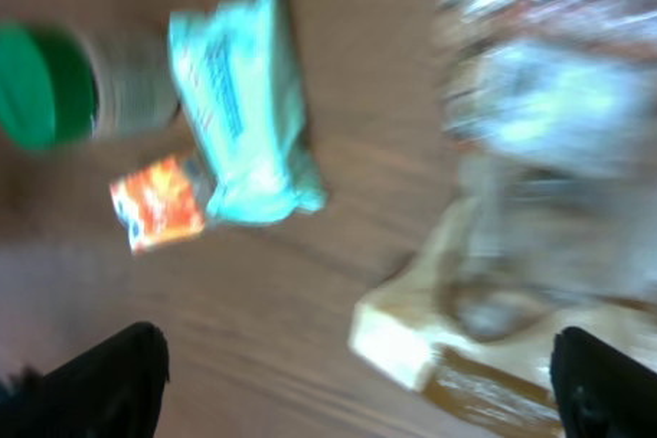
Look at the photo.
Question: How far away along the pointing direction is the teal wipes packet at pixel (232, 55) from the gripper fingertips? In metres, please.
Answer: Approximately 0.172m.

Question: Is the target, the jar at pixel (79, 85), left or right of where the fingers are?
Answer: For the jar at pixel (79, 85), it's left.

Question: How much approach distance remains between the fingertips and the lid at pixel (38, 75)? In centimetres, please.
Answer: 16.0cm along the approach axis.

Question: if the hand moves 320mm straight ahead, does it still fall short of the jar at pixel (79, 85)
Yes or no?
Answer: no

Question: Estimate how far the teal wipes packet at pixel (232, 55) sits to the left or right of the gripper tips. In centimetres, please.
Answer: 6.7cm left or so.

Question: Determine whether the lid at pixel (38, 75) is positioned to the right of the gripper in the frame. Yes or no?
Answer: no

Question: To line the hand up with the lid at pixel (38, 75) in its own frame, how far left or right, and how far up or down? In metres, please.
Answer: Shift 0.164m left and 0.021m up.

